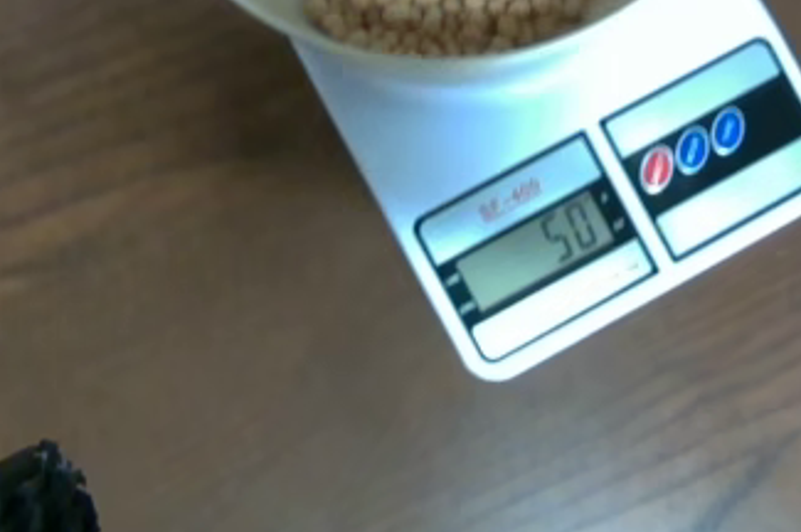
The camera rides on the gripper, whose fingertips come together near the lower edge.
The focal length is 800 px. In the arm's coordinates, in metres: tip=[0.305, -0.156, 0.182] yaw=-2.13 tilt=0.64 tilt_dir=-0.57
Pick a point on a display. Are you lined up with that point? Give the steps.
Display: at (545, 245)
Going straight down, the gripper lands at: (460, 418)
Error right in the picture ≈ 0.028 m
Error up in the picture ≈ 0.059 m
Picture right, in the arm's axes = (cos(yaw), sin(yaw)) = (cos(-2.13), sin(-2.13)) = (-0.531, -0.848)
Picture up, in the arm's axes = (-sin(yaw), cos(yaw)) = (0.848, -0.531)
Move = error right × picture right + error up × picture up = 0.028 × (-0.531, -0.848) + 0.059 × (0.848, -0.531) = (0.035, -0.055) m
Target = tip + move = (0.305, -0.156) + (0.035, -0.055) = (0.340, -0.211) m
Length of the move = √(0.035² + (-0.055)²) = 0.065 m
Lined up (within 0.02 m)? 0.065 ≥ 0.02, so no
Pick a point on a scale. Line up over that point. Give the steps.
Scale: at (573, 185)
Going straight down, the gripper lands at: (460, 418)
Error right in the picture ≈ 0.037 m
Error up in the picture ≈ 0.079 m
Picture right, in the arm's axes = (cos(yaw), sin(yaw)) = (cos(-2.13), sin(-2.13)) = (-0.531, -0.848)
Picture up, in the arm's axes = (-sin(yaw), cos(yaw)) = (0.848, -0.531)
Move = error right × picture right + error up × picture up = 0.037 × (-0.531, -0.848) + 0.079 × (0.848, -0.531) = (0.047, -0.073) m
Target = tip + move = (0.305, -0.156) + (0.047, -0.073) = (0.352, -0.229) m
Length of the move = √(0.047² + (-0.073)²) = 0.087 m
Lined up before moving (within 0.02 m)? 0.087 ≥ 0.02, so no
